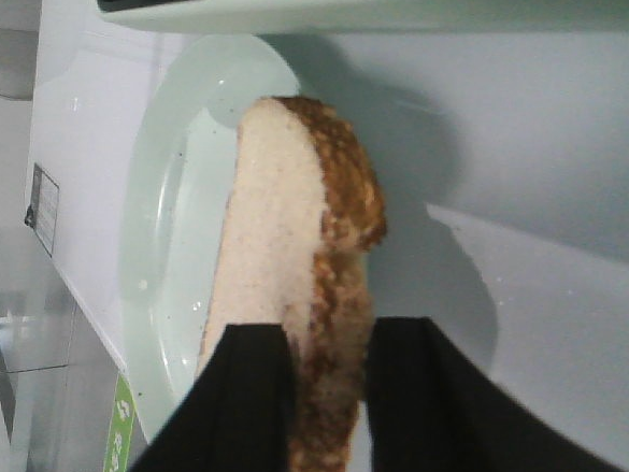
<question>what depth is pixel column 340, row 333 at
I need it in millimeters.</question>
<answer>112</answer>
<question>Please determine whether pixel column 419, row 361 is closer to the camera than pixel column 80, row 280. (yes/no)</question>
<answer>yes</answer>
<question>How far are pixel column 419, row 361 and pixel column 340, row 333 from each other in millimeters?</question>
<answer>18</answer>
